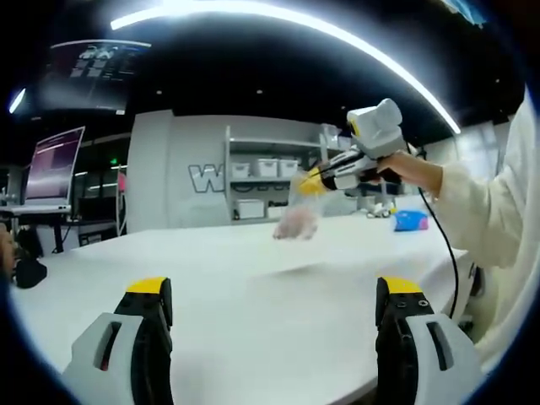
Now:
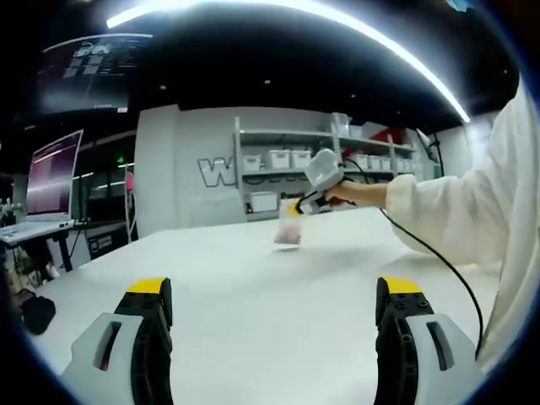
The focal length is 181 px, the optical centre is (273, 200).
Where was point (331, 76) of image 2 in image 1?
[322, 88]
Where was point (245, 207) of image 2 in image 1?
[232, 214]
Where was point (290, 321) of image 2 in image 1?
[240, 288]
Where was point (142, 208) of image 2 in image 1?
[132, 210]
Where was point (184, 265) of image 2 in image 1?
[165, 251]
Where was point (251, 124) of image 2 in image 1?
[242, 132]
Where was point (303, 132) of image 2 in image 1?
[292, 142]
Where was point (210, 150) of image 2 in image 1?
[201, 156]
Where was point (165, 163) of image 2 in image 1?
[157, 166]
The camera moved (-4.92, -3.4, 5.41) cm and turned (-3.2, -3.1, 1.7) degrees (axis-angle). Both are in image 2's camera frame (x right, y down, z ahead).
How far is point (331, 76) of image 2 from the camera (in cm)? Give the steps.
In image 1: (322, 88)
Lens distortion: too large to triangulate
Estimated depth ≈ 225.6 cm
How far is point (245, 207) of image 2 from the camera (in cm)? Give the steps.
In image 1: (232, 214)
Lens distortion: small
With the camera's turn undone = (232, 214) rotated by (3.2, 3.1, -1.7) degrees = (243, 205)
Parallax in x = 243 - 245 = -2 px, too small to triangulate
Estimated depth ≈ 261.0 cm
